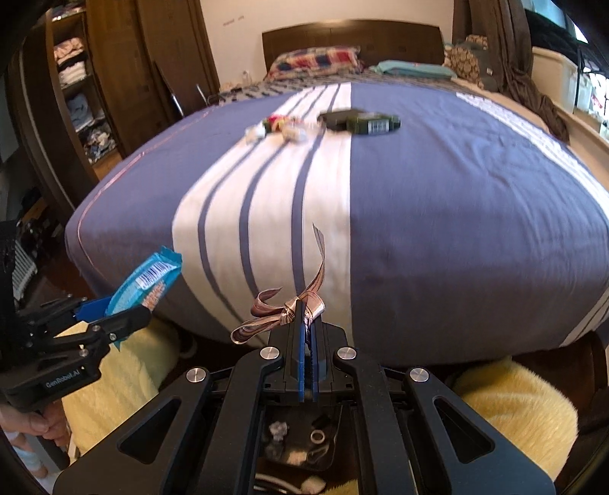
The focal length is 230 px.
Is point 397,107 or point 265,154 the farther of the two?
point 397,107

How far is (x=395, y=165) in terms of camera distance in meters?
0.217

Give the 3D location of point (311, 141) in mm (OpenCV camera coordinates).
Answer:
(11, -155, 308)

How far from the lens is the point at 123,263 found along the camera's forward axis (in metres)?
0.296

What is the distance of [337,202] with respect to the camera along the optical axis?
0.656 ft

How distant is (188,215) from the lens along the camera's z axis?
0.791 feet

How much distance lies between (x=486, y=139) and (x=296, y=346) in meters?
0.445

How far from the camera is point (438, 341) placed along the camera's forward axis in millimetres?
227

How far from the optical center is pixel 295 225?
8.12 inches

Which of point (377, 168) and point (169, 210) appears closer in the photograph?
point (377, 168)

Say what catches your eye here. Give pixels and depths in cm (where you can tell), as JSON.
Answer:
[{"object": "plaid pillow", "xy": [315, 63], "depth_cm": 119.4}, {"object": "dark tray", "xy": [300, 437], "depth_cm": 41.8}, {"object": "dark green bottle", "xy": [375, 124], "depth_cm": 27.7}, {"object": "fluffy yellow rug", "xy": [513, 399]}, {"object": "pinkish-brown ribbon bow", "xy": [289, 304]}]

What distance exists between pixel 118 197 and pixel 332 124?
41.4cm

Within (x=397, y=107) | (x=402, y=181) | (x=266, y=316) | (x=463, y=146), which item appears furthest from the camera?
(x=397, y=107)

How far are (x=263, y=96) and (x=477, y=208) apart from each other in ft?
3.447

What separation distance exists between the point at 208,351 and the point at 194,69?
210.9cm

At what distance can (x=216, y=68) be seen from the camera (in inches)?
63.91

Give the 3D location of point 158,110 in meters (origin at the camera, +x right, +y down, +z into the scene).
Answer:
(-1.041, -1.004, 1.215)

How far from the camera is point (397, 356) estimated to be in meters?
0.281
